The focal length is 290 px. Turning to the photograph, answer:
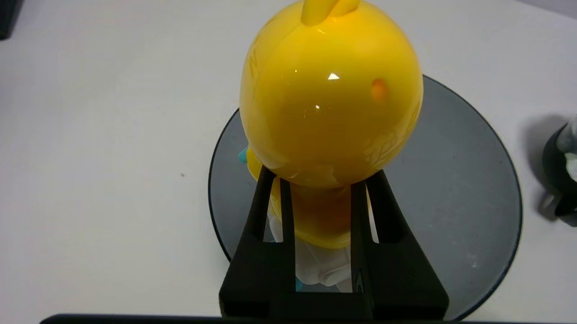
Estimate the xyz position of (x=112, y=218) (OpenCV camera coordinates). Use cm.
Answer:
(-14.3, 4.2, 23.3)

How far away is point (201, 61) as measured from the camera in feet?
1.09

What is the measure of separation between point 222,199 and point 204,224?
2.6 centimetres

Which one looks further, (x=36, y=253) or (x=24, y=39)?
(x=24, y=39)

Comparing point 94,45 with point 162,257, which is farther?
point 94,45

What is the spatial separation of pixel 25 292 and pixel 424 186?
11.94 inches

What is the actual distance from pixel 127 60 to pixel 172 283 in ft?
0.85

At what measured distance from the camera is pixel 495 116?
289 mm

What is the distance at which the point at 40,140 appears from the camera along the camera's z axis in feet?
0.89

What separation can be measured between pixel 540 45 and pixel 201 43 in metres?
0.39

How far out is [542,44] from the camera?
0.34 m

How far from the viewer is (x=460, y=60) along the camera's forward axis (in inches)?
12.96

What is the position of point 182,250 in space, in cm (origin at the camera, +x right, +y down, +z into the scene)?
(-8.2, 6.4, 22.1)

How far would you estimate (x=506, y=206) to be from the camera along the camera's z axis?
0.711 ft

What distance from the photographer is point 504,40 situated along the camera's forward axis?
34.2 centimetres

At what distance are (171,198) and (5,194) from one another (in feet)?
0.45

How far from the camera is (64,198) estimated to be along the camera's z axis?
241 millimetres

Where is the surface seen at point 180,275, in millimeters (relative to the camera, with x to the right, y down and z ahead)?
(-80, 79, 211)

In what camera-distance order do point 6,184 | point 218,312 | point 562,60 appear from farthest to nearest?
point 562,60, point 6,184, point 218,312

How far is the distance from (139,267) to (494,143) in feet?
0.98

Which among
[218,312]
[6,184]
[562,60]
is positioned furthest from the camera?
[562,60]

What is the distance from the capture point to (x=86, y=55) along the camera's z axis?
13.27 inches

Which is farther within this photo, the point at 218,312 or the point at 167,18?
the point at 167,18
